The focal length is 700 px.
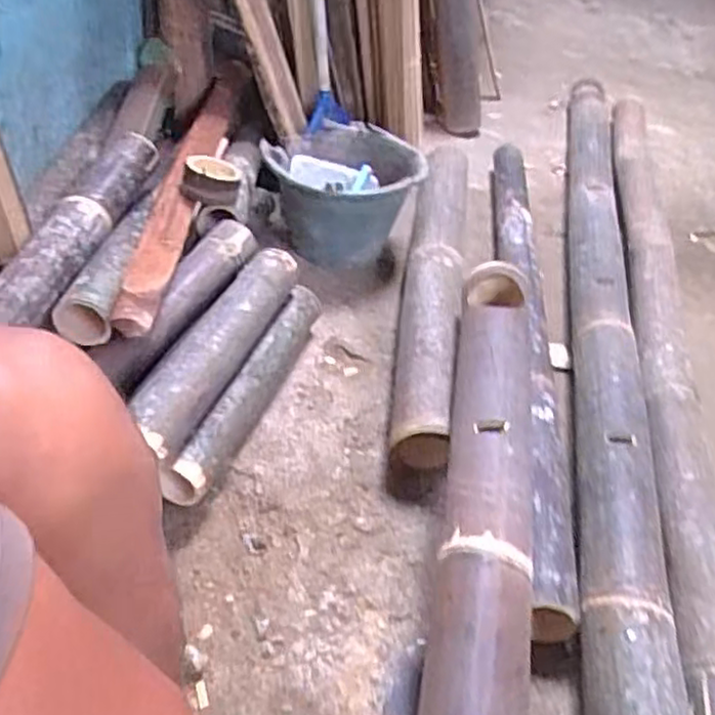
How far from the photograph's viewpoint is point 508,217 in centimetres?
124.5

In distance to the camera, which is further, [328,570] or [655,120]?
[655,120]

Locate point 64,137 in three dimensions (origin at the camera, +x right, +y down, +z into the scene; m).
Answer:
(-0.455, -0.341, 1.088)

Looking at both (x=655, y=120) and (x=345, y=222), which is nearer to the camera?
(x=345, y=222)

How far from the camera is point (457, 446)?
2.451 feet

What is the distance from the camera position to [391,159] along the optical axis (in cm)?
118.3

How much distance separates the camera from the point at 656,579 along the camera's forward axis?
678mm

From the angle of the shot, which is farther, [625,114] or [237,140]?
[625,114]

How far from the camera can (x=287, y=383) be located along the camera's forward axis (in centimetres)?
93.7

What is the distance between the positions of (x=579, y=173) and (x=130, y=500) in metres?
1.255

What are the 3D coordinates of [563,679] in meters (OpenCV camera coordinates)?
(0.202, 0.315, 0.687)

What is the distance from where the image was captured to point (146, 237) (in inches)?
35.96

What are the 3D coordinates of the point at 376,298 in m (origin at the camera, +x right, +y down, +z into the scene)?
(0.031, -0.095, 1.131)

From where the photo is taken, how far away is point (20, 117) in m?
1.005

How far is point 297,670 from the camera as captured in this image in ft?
2.196

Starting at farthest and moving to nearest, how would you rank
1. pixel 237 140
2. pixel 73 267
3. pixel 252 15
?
1. pixel 237 140
2. pixel 252 15
3. pixel 73 267

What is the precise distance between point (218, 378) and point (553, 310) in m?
0.564

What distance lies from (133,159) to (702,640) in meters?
0.870

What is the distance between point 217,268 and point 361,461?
0.320m

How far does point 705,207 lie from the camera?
4.817ft

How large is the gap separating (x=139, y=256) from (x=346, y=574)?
45.4 centimetres

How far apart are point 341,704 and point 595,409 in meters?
0.457

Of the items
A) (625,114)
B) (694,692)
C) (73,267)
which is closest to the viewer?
(694,692)
